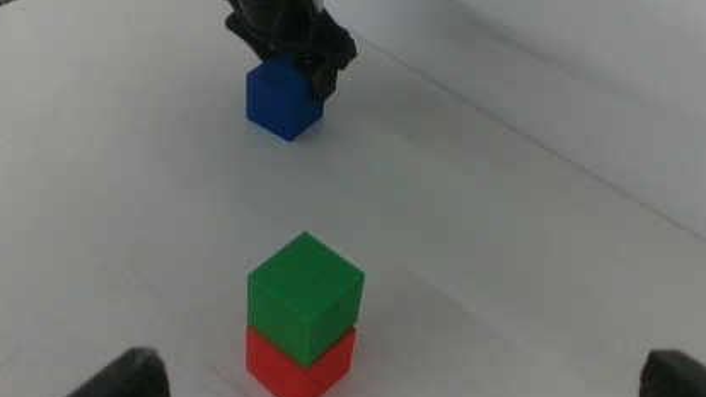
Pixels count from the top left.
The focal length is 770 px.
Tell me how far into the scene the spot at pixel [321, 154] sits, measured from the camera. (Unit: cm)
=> 69.9 cm
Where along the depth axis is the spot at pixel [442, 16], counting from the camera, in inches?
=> 29.3 in
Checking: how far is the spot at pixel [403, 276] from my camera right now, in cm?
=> 61.1 cm
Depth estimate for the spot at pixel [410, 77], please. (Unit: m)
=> 0.794 m
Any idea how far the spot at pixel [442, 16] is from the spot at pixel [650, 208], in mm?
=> 266 mm
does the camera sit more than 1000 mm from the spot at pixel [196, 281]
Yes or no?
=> no
